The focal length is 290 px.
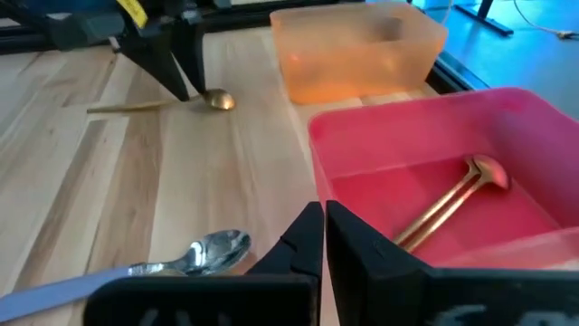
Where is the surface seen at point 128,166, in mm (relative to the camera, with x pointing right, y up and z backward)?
(-159, -2, -281)

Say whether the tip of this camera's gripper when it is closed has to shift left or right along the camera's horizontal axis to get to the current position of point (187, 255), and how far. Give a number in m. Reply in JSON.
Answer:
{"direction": "left", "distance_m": 0.086}

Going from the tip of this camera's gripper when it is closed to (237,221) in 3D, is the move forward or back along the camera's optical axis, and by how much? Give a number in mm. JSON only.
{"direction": "forward", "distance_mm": 126}

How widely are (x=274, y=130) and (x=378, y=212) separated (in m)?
0.139

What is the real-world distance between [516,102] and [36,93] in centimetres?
53.6

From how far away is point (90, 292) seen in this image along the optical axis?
0.631 ft

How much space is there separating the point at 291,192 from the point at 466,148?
0.547 ft

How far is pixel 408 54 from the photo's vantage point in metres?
0.322

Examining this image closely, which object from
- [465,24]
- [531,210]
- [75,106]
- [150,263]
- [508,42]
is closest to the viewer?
[150,263]

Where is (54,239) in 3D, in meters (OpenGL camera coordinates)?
(-0.186, -0.059, -0.226)

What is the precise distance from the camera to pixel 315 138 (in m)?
0.223

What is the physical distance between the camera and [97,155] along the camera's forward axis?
293mm

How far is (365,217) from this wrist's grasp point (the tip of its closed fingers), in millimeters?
135

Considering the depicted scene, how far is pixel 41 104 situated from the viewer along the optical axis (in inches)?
14.12

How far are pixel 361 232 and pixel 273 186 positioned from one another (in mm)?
185

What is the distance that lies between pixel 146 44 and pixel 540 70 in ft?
8.686

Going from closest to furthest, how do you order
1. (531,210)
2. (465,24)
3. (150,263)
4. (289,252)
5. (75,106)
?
(289,252) → (150,263) → (531,210) → (75,106) → (465,24)

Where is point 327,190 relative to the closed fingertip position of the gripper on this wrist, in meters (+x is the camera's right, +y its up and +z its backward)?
(0.009, 0.003, -0.065)

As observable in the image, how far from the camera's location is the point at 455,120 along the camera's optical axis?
0.251m

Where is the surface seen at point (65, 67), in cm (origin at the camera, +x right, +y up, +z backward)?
(-33.6, 14.1, -42.7)

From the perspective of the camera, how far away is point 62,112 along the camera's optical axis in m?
0.347

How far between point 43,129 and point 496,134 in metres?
0.462

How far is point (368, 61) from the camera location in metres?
0.319

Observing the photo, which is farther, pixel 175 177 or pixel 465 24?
pixel 465 24

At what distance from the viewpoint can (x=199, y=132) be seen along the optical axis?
314mm

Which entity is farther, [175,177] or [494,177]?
[175,177]
